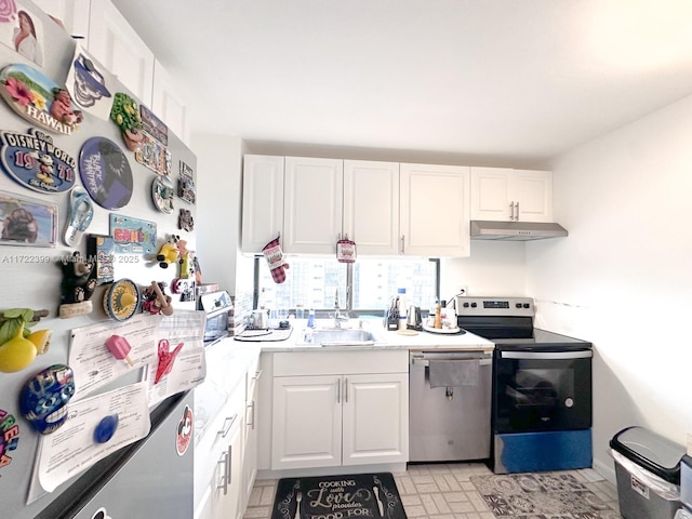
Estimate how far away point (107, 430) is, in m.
0.474
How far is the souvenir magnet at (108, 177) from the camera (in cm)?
49.9
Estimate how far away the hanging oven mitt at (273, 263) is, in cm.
214.6
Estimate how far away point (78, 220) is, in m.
0.438
